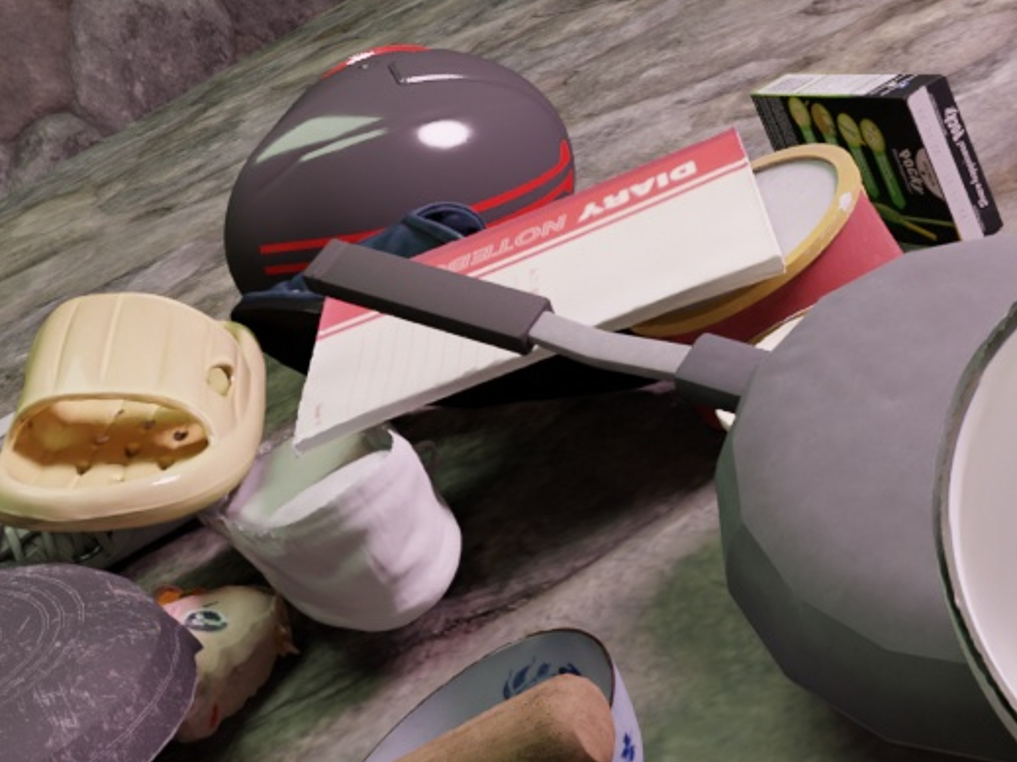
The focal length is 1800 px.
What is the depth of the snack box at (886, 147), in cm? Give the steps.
Opposite edges: (754, 93), (1000, 229)
Physical span parallel to the image plane: about 14.2 cm
Span in the image = sqrt((1000 - 754)^2 + (229 - 93)^2) = 281 px
Depth = focal length * physical span / span in the image = 1800 * 14.2 / 281 = 91.0 cm
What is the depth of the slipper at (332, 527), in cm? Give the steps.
Opposite edges: (270, 447), (433, 606)
Physical span parallel to the image plane: about 9.9 cm
Span in the image = sqrt((433 - 270)^2 + (606 - 447)^2) = 228 px
Depth = focal length * physical span / span in the image = 1800 * 9.9 / 228 = 78.2 cm
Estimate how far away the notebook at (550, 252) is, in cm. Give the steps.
Opposite edges: (308, 370), (764, 199)
Physical span parallel to the image plane: about 20.9 cm
Span in the image = sqrt((764 - 308)^2 + (370 - 199)^2) = 487 px
Depth = focal length * physical span / span in the image = 1800 * 20.9 / 487 = 77.2 cm
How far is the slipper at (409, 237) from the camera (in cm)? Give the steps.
Opposite edges: (232, 309), (645, 384)
Physical span parallel to the image plane: about 21.4 cm
Span in the image = sqrt((645 - 232)^2 + (384 - 309)^2) = 420 px
Depth = focal length * physical span / span in the image = 1800 * 21.4 / 420 = 91.7 cm
